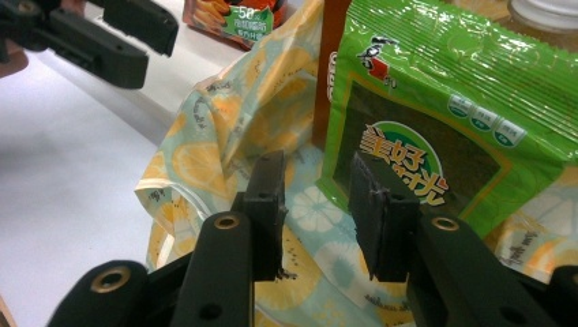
Q: which one is more distant the spot at pixel (154, 259) or the spot at pixel (400, 17)
Use a full sentence.
A: Of the spot at pixel (154, 259) and the spot at pixel (400, 17), the one farther from the camera is the spot at pixel (154, 259).
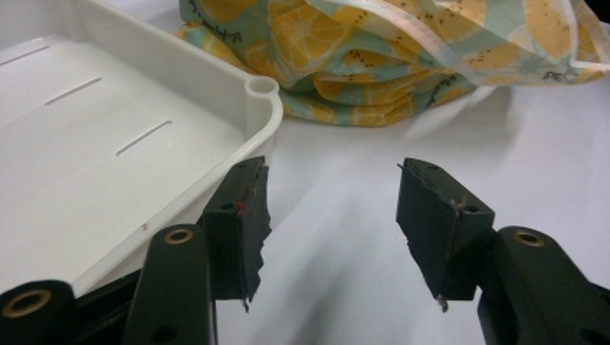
Q: which one is more distant the white table at (374, 216) or the spot at pixel (461, 268)
Use a full sentence.
A: Of the white table at (374, 216) and the spot at pixel (461, 268), the one farther from the camera is the white table at (374, 216).
